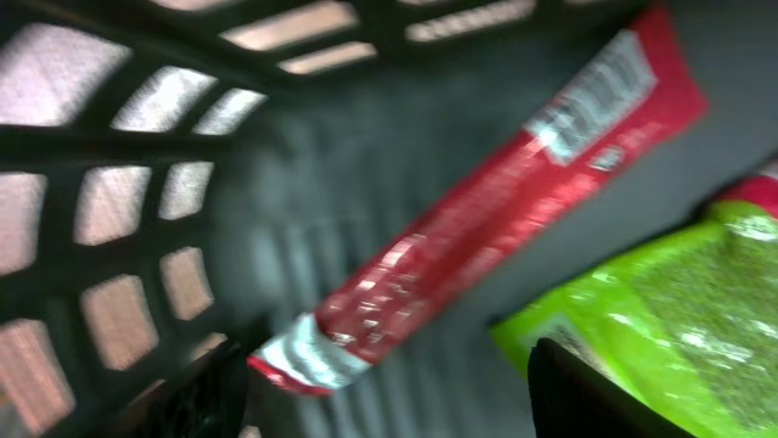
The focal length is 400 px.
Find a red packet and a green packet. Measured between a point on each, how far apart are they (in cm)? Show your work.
Red packet: at (630, 101), depth: about 10.1 cm
Green packet: at (665, 316), depth: about 11.2 cm
Offset in the image plane: about 6.1 cm
Depth offset = 11.2 - 10.1 = 1.1 cm
Straight-line distance = sqrt(offset in the image plane^2 + depth offset^2) = sqrt(6.1^2 + 1.1^2) = 6.2 cm
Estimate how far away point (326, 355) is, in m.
0.12
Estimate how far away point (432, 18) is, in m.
0.08
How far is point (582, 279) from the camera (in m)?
0.12
